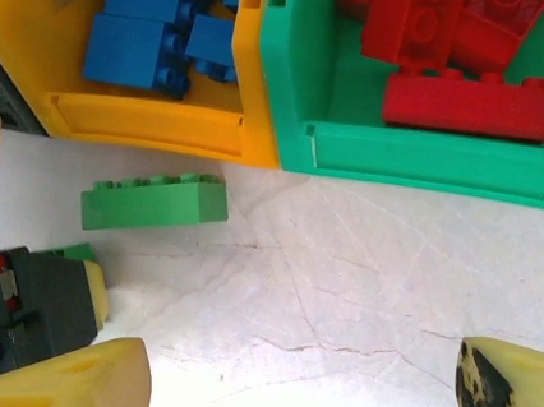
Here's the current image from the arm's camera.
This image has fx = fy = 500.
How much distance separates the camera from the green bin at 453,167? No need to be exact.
approximately 190 millimeters
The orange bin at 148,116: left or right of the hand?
left
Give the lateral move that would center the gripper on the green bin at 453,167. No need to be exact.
59 millimeters right
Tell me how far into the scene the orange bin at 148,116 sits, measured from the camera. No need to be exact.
approximately 220 millimeters
